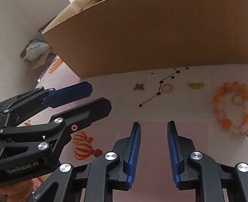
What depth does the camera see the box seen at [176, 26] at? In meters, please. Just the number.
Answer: 0.122
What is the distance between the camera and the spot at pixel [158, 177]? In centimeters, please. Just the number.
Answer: 12.6
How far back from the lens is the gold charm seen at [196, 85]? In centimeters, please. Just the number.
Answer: 15.3
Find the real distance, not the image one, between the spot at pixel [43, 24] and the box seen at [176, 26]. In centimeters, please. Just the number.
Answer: 141.0
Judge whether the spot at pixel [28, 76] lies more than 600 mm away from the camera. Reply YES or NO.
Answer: YES
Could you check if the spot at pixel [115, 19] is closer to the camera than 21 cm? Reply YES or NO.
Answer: YES
